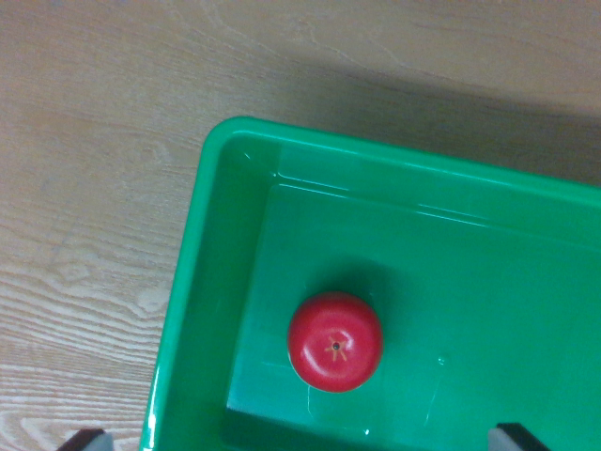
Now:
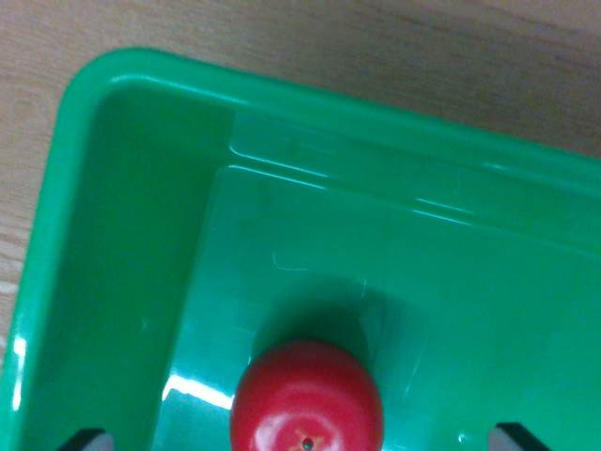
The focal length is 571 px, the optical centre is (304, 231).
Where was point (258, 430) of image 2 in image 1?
[306, 340]
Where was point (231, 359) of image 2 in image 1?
[283, 312]
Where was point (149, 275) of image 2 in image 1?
[235, 250]
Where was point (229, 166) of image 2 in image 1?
[279, 185]
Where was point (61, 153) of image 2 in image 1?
[204, 172]
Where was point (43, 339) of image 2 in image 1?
[194, 271]
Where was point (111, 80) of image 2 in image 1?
[231, 133]
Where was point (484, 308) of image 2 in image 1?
[449, 271]
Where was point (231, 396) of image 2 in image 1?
[284, 337]
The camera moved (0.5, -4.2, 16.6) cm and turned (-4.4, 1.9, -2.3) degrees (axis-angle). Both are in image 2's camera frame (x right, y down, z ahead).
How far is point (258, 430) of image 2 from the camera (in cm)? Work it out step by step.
Match in image 1: (306, 340)
Lens distortion: small
Without the rotation = (306, 340) rotated by (4.4, -1.9, 2.3) degrees = (284, 295)
Disparity in y = 295 - 430 = -135 px
Pixels from centre = 295 - 231 = 64 px
Depth = (focal length × move down - pixels from centre × move ahead) / disparity = (571 × (-4.2) - 64 × 16.6) / (-135) = (-2398.2 - 1062.4) / (-135) = -3460.6 / (-135) = 25.6 cm
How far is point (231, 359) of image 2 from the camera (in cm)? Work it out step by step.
Match in image 1: (283, 312)
Lens distortion: small
Without the rotation = (283, 312) rotated by (4.4, -1.9, 2.3) degrees = (262, 267)
Disparity in y = 267 - 359 = -92 px
Pixels from centre = 267 - 231 = 36 px
Depth = (focal length × move down - pixels from centre × move ahead) / disparity = (571 × (-4.2) - 36 × 16.6) / (-92) = (-2398.2 - 597.6) / (-92) = -2995.8 / (-92) = 32.6 cm
